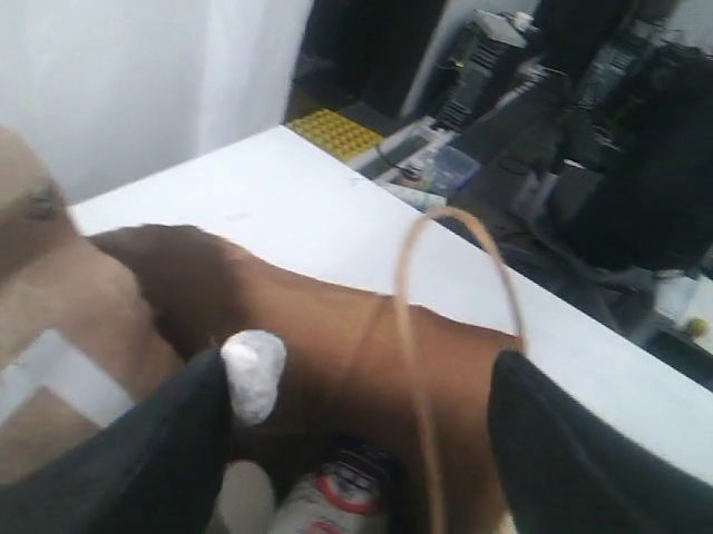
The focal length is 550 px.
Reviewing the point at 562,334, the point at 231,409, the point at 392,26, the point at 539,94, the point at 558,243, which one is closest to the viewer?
the point at 231,409

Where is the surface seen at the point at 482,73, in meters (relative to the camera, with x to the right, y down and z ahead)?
(0.548, -0.725, 2.371)

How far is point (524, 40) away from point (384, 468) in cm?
234.7

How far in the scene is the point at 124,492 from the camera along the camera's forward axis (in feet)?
0.223

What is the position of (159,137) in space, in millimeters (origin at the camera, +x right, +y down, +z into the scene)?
(-257, -138, 725)

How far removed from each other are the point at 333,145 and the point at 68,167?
1.500 m

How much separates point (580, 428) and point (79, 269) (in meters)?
0.165

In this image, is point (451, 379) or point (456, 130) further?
point (456, 130)

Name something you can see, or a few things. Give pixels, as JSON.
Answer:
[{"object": "red ring", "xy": [337, 502]}, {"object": "loop handle", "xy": [404, 294]}]

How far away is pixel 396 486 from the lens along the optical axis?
291mm

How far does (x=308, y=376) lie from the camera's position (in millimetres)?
285

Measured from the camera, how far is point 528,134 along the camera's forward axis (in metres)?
2.906

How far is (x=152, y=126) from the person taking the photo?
0.700m

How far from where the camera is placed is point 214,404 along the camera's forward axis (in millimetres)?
104

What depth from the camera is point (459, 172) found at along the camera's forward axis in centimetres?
216.6

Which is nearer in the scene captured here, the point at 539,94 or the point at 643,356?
the point at 643,356

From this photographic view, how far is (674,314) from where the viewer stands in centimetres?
173.4

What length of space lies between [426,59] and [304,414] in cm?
220.9
